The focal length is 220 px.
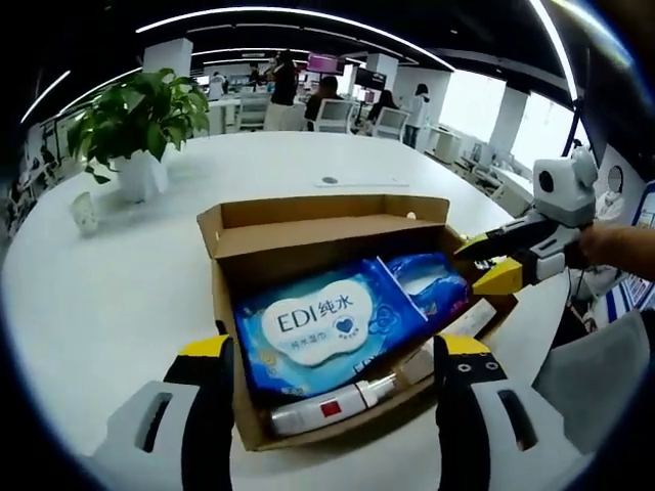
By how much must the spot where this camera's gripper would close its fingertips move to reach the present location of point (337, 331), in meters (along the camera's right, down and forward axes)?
(0.004, 0.030, 0.064)

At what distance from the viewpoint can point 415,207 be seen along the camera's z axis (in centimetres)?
33.9

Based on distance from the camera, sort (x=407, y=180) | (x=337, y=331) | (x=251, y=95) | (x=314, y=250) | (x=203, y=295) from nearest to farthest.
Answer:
(x=337, y=331), (x=314, y=250), (x=203, y=295), (x=407, y=180), (x=251, y=95)

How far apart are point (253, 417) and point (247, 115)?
3143mm

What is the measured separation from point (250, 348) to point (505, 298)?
282 mm

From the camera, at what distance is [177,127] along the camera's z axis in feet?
1.02

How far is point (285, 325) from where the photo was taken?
0.19 m

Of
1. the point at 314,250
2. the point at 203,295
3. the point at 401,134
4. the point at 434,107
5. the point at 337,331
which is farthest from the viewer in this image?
the point at 434,107

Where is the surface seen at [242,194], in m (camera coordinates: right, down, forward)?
(-0.197, -0.104, 0.421)

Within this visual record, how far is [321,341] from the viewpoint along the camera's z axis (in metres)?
0.18

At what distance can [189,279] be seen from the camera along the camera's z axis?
24.2cm

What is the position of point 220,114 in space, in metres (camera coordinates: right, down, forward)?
(-1.519, -1.724, 2.196)

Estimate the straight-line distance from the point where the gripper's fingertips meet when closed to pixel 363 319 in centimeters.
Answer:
8.2

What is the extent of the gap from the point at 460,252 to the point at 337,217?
0.719 feet

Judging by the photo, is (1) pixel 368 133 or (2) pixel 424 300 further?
(1) pixel 368 133

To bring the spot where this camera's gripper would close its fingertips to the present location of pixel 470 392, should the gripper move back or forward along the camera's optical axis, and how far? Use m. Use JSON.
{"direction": "back", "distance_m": 0.069}

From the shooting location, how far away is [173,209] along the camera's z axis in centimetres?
35.0

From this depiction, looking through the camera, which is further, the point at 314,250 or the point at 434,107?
the point at 434,107

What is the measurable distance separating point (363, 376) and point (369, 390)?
0.02 metres

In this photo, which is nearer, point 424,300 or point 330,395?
point 330,395

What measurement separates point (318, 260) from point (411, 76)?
7.15 metres

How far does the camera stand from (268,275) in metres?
0.20

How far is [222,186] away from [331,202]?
0.27 meters

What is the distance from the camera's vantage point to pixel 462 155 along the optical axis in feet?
12.88

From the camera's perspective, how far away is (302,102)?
103.93 inches

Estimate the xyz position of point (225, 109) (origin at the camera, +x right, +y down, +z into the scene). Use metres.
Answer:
(-1.534, -1.880, 2.323)

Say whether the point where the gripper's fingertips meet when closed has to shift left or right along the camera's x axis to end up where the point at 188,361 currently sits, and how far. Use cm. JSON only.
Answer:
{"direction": "left", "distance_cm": 6.3}
